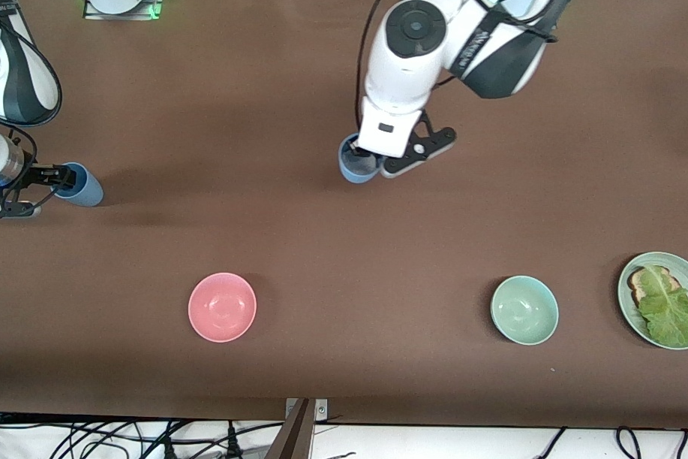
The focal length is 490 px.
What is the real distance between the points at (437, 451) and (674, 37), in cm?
115.5
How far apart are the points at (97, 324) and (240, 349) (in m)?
0.300
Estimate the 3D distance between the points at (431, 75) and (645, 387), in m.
0.850
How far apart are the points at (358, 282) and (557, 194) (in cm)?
49.9
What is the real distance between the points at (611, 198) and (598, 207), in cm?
4.0
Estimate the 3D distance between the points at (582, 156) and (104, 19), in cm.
121.3
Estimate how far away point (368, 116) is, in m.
0.662
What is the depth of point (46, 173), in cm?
90.1
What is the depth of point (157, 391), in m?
0.968
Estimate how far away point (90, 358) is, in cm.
98.9
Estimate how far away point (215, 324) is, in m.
1.002
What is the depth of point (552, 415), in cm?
96.0
